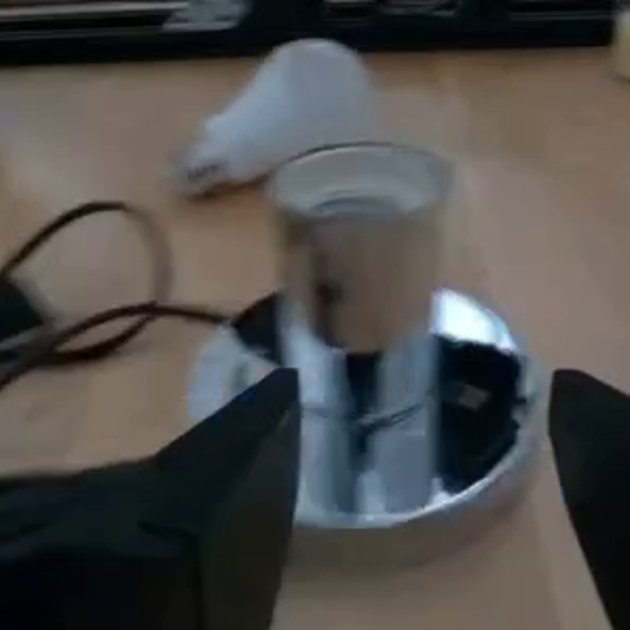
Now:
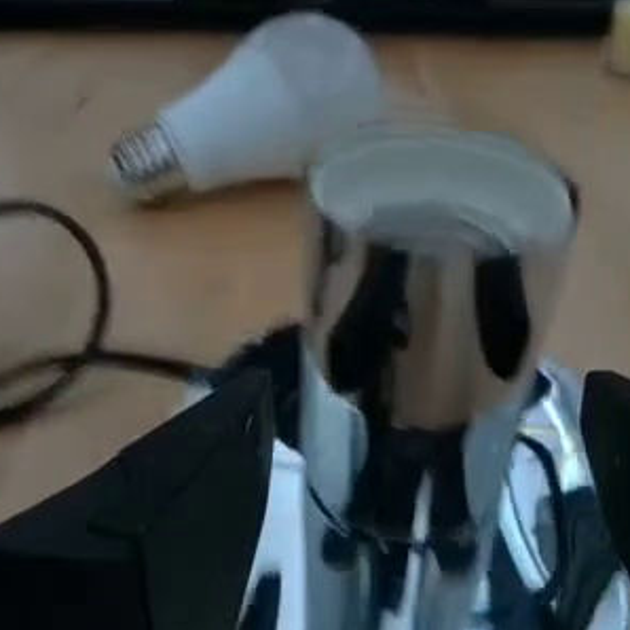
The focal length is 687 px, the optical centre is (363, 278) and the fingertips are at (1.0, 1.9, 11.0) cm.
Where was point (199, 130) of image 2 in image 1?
[234, 138]
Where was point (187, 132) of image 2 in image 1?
[224, 140]
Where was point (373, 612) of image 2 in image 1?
[351, 475]
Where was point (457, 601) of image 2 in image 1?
[409, 462]
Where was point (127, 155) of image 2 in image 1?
[181, 160]
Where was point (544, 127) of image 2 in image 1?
[549, 133]
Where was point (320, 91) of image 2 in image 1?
[335, 108]
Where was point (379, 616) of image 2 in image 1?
[356, 477]
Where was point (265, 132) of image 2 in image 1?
[286, 137]
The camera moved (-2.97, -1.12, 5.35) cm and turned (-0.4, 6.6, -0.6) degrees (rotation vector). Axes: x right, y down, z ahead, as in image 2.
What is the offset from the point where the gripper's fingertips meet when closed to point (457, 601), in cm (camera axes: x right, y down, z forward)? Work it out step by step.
Same point in image 1: (409, 462)
Lens distortion: small
Corrected for the turn = (409, 462) rotated by (0.4, -6.6, 0.6) degrees = (328, 457)
Parallax in y = 457 - 601 = -144 px
Pixels from centre = 457 - 278 = 179 px
Depth = (focal length · move down - pixels from centre · move ahead) / parallax = (687 · (-1.12) - 179 · 5.35) / (-144) = (-769.44 - 957.65) / (-144) = -1727.09 / (-144) = 12.0 cm
Right of the camera = (x - centre x) · depth / focal length = (457 - 363) · 12.0 / 687 = 1.6 cm
Down from the camera = (y - centre y) · depth / focal length = (601 - 278) · 12.0 / 687 = 5.6 cm
From the fingertips = (right, down, depth) - fingertips = (1.6, 5.6, 12.0) - (1.0, 1.9, 11.0) = (0.6, 3.7, 1.0) cm
Between the fingers? no
